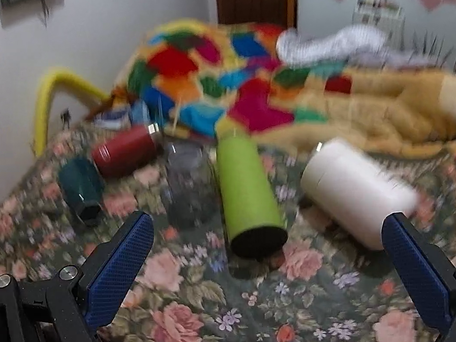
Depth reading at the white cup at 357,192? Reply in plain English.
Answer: Estimated at 28.3 cm.
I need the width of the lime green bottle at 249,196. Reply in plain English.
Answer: Approximately 6.3 cm.
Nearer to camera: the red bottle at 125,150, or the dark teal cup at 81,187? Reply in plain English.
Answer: the dark teal cup
